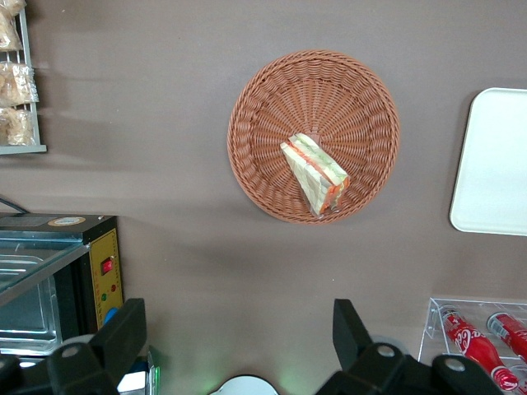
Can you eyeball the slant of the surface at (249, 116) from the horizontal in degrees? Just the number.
46
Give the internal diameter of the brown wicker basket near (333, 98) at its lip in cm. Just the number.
27.6
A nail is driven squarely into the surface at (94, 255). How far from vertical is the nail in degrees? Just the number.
90
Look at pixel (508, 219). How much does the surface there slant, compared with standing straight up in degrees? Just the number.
90
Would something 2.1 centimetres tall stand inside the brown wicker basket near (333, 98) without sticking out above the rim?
yes
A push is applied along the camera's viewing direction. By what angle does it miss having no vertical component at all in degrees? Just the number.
78
